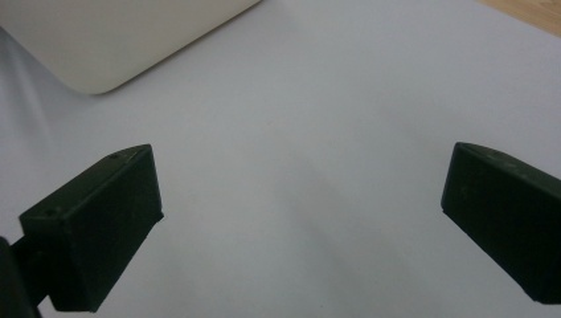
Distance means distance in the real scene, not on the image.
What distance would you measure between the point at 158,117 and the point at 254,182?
0.371ft

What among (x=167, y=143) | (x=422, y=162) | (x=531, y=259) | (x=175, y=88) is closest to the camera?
(x=531, y=259)

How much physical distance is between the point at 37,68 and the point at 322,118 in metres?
0.312

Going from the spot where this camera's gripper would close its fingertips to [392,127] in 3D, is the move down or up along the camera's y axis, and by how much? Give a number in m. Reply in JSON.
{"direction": "up", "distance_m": 0.031}

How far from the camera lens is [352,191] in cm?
20.2

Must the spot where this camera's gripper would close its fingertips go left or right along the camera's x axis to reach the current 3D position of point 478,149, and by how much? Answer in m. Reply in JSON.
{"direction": "right", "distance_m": 0.047}

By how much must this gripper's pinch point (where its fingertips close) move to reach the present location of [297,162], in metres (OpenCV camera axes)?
(0.004, -0.004, 0.106)

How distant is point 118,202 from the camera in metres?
0.070

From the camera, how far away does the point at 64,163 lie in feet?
0.785

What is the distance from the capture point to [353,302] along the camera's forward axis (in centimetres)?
16.7

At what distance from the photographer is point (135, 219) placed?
0.077m

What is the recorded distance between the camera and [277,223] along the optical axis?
19.6 cm

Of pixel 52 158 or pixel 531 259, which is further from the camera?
pixel 52 158

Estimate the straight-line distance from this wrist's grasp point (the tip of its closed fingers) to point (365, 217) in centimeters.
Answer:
9.9

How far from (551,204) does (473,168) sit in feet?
0.065

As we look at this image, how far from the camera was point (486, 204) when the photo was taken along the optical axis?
0.249ft

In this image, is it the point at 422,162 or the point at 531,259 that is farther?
the point at 422,162

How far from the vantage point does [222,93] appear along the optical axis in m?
0.262

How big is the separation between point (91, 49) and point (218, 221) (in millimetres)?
173

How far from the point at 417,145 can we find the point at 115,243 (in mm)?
207

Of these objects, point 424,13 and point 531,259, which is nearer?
point 531,259

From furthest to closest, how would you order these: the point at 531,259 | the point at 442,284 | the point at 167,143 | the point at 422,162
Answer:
the point at 167,143, the point at 422,162, the point at 442,284, the point at 531,259

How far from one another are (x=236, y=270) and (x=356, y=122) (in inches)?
5.63

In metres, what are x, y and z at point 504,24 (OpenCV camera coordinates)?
(0.216, -0.129, 0.274)

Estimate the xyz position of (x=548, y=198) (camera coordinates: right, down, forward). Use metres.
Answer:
(0.057, 0.008, 0.061)

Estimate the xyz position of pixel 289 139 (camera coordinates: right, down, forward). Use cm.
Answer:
(0.7, -1.5, 22.9)

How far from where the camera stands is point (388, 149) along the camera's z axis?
216 millimetres
